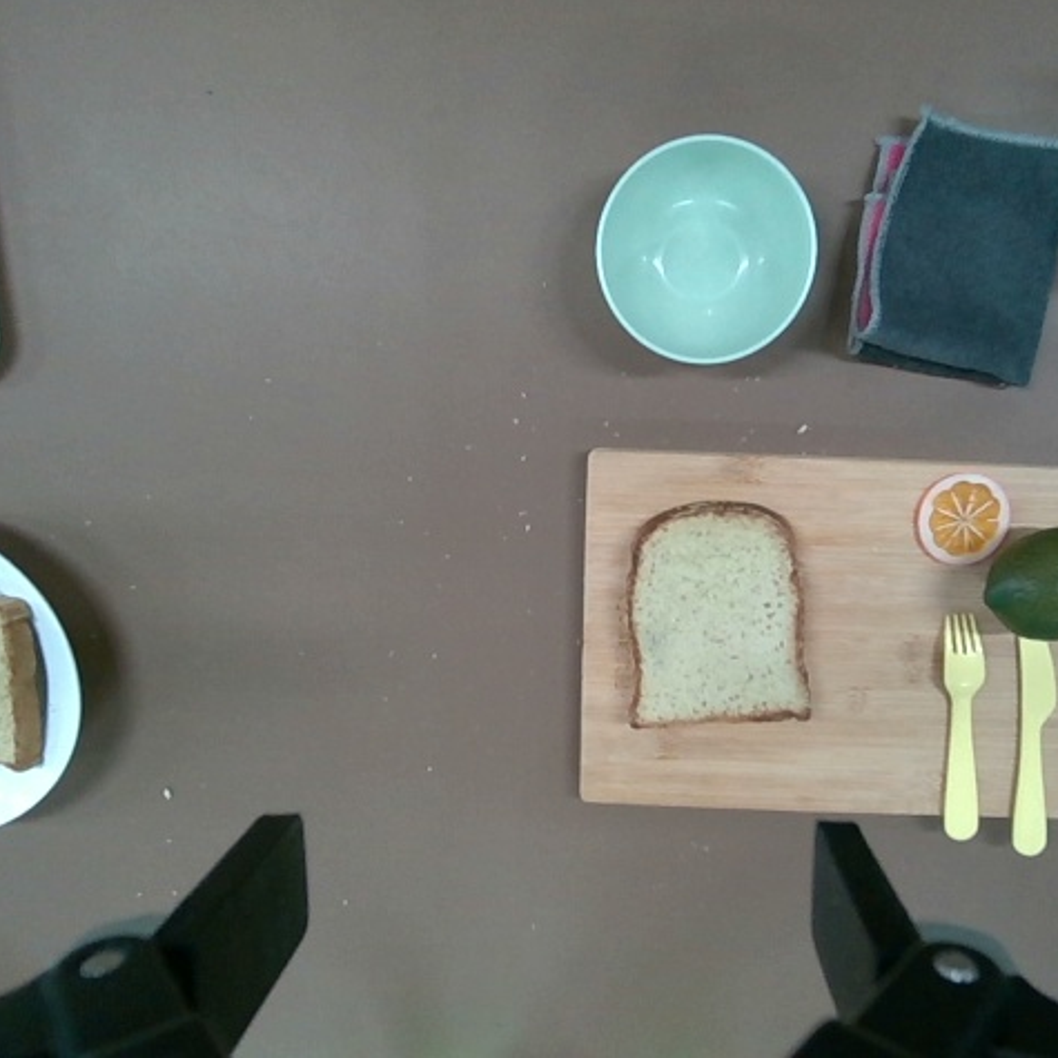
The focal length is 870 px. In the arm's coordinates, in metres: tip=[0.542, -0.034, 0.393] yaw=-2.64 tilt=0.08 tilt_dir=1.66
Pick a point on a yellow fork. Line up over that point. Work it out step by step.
Yellow fork: pixel (963, 667)
Where the gripper would land: (619, 509)
Offset right in the picture ≈ 0.216 m
Offset up in the picture ≈ -0.100 m
Picture right, in the arm's axes = (cos(yaw), sin(yaw)) = (cos(-2.64), sin(-2.64)) = (-0.877, -0.481)
Picture up, in the arm's axes = (-sin(yaw), cos(yaw)) = (0.481, -0.877)
Move = offset right · picture right + offset up · picture up = 0.216 · (-0.877, -0.481) + (-0.100) · (0.481, -0.877) = (-0.238, -0.016) m
Target = tip + move = (0.542, -0.034) + (-0.238, -0.016) = (0.304, -0.050) m
Length of the move = √((-0.238)² + (-0.016)²) = 0.239 m
Lined up already (within 0.02 m)? 0.239 ≥ 0.02, so no
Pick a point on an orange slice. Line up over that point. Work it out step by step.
Orange slice: pixel (963, 513)
Where the gripper would land: (619, 509)
Offset right in the picture ≈ 0.212 m
Offset up in the picture ≈ -0.002 m
Picture right, in the arm's axes = (cos(yaw), sin(yaw)) = (cos(-2.64), sin(-2.64)) = (-0.877, -0.481)
Picture up, in the arm's axes = (-sin(yaw), cos(yaw)) = (0.481, -0.877)
Move = offset right · picture right + offset up · picture up = 0.212 · (-0.877, -0.481) + (-0.002) · (0.481, -0.877) = (-0.187, -0.100) m
Target = tip + move = (0.542, -0.034) + (-0.187, -0.100) = (0.355, -0.134) m
Length of the move = √((-0.187)² + (-0.100)²) = 0.212 m
Lined up already (within 0.02 m)? 0.212 ≥ 0.02, so no
